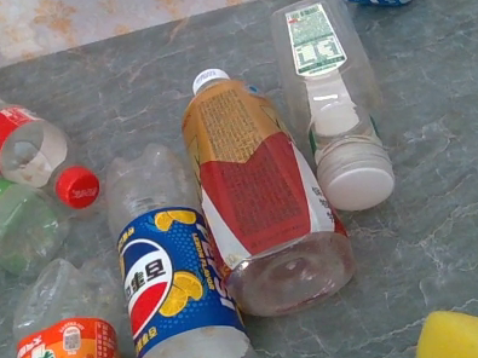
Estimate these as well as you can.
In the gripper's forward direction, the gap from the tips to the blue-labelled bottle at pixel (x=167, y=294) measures 0.111 m.
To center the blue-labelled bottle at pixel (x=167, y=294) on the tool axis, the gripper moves 0.007 m to the left and 0.090 m down.
